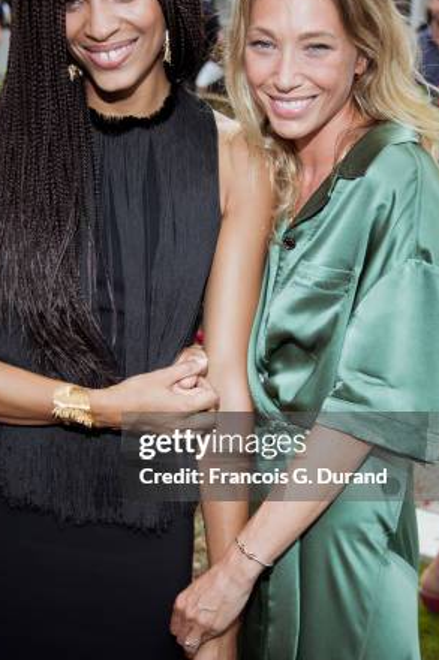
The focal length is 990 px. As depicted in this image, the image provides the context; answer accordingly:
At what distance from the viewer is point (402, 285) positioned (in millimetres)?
1504

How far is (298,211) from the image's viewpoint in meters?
1.71

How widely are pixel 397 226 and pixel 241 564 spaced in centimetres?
60

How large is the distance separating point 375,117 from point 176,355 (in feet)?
1.76

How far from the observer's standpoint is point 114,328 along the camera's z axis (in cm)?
162

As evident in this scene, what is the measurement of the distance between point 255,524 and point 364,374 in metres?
0.31

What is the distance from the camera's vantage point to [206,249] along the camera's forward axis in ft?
5.42

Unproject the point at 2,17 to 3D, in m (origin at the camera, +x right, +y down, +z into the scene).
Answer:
(-2.65, -3.83, 11.93)

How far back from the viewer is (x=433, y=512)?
13.3ft

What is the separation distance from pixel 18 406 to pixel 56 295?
18 cm

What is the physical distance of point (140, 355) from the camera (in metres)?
1.62

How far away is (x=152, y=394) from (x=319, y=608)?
51 cm

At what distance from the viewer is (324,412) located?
5.16 feet

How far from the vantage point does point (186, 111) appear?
1.73 meters

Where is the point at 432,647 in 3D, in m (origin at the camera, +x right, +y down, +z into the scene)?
(0.72, 1.07, 3.40)

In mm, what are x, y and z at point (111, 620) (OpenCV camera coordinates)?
(-179, 481, 1647)

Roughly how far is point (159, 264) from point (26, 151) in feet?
0.93

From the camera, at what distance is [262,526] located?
1612 millimetres
